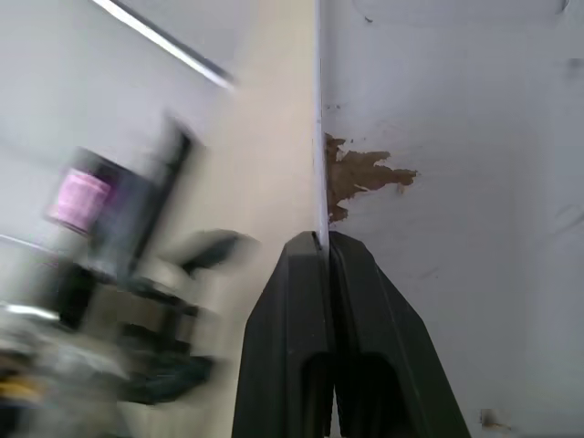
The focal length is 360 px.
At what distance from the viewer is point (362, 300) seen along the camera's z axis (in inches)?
2.61

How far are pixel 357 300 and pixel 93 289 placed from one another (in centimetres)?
19.7

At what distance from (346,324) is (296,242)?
0.93 inches

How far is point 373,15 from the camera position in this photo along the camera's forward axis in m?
0.14

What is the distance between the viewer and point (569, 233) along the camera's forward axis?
0.11 m

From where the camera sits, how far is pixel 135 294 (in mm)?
226

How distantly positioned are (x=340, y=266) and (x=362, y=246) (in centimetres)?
1.1

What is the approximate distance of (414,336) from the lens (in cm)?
6.4

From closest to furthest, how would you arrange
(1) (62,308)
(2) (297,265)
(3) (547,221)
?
(2) (297,265)
(3) (547,221)
(1) (62,308)

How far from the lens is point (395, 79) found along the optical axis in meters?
0.13

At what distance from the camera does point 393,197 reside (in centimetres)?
11.6

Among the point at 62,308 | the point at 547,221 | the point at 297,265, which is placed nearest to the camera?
the point at 297,265

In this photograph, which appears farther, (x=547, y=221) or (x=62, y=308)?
(x=62, y=308)

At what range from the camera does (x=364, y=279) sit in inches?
2.81

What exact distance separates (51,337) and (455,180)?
21.5 cm

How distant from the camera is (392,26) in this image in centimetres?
14.3

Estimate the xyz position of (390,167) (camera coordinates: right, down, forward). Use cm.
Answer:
(3.3, -1.7, 11.7)

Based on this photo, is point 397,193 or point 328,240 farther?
point 397,193

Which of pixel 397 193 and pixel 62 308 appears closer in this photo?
pixel 397 193

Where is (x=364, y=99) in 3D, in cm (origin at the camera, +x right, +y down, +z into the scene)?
(2.7, -4.1, 12.5)

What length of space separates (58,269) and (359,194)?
183mm

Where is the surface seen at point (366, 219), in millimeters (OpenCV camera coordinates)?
(24, 0, 111)

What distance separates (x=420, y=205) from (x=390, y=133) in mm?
26
